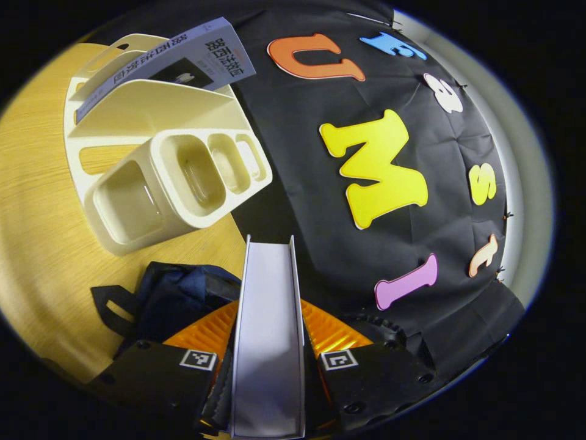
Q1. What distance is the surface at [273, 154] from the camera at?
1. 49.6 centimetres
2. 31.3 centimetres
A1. 1. 49.6 centimetres

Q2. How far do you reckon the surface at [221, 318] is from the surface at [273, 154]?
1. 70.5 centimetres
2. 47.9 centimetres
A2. 2. 47.9 centimetres

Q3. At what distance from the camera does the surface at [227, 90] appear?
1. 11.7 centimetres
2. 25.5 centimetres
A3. 2. 25.5 centimetres

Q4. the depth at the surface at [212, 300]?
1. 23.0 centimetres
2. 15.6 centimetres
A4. 1. 23.0 centimetres

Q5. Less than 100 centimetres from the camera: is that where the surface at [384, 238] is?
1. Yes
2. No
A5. 1. Yes

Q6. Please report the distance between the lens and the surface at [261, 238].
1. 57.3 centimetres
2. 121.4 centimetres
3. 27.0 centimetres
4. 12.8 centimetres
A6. 1. 57.3 centimetres

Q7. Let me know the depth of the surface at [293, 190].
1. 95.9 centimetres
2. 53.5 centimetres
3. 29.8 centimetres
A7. 2. 53.5 centimetres

